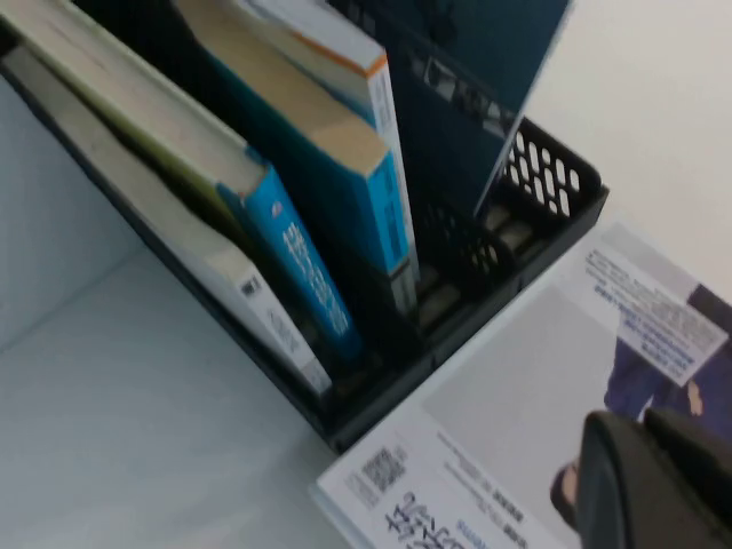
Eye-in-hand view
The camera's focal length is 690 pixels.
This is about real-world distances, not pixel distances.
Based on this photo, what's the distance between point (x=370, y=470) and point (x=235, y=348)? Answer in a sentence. The direct distance between point (x=370, y=470) and point (x=235, y=348) works out to 16.7 cm.
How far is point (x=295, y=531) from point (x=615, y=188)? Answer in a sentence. A string stretched from point (x=295, y=531) to point (x=615, y=188) would measure 37.5 cm.
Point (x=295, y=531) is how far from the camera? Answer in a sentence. Point (x=295, y=531) appears at a camera distance of 49.1 cm.
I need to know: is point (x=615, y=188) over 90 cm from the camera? No.
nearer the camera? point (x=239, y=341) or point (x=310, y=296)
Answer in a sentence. Comparing point (x=239, y=341) and point (x=310, y=296), the smaller distance from the camera belongs to point (x=310, y=296).
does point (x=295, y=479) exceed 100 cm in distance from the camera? No.
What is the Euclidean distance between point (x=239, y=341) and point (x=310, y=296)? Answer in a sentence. As the crow flies, point (x=239, y=341) to point (x=310, y=296) is 13.8 cm.
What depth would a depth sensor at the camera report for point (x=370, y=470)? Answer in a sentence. The distance from the camera to point (x=370, y=470) is 45.5 cm.
